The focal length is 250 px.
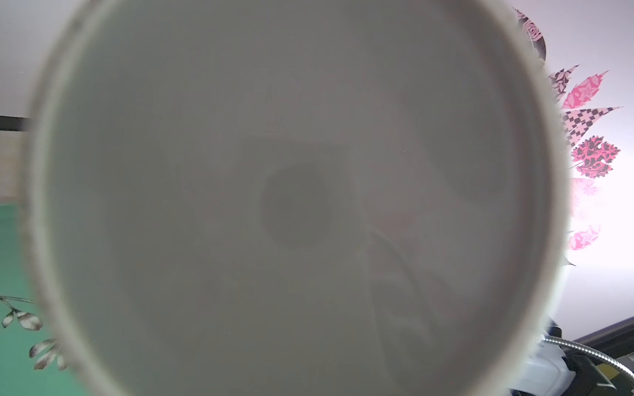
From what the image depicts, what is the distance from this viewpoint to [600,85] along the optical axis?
52.6cm

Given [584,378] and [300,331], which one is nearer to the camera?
[300,331]

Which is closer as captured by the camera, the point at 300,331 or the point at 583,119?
the point at 300,331

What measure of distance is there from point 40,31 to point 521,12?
2.813 ft

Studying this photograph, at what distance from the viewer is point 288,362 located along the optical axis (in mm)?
94

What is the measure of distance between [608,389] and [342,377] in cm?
39.6

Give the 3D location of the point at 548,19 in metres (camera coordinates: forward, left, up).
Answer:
(0.527, -0.493, 0.356)

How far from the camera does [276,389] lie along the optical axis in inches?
3.54

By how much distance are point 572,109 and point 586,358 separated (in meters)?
0.51

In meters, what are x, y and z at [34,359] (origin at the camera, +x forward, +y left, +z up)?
(0.250, 0.283, -0.152)

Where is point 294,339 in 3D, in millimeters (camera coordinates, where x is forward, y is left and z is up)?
(96, 9, -51)

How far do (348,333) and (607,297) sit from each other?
0.86 meters

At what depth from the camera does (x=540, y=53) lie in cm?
54.0

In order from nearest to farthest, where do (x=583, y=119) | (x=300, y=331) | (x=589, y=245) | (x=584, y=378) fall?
(x=300, y=331) < (x=584, y=378) < (x=583, y=119) < (x=589, y=245)

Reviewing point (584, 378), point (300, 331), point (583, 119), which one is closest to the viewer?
point (300, 331)

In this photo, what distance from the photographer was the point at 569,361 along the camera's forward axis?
0.927 feet

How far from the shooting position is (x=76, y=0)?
33.6 centimetres

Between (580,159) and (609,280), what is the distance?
0.29m

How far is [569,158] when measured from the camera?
0.56m

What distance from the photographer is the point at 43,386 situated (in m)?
0.24

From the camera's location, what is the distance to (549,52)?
53.6 cm

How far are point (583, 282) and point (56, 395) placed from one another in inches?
38.40
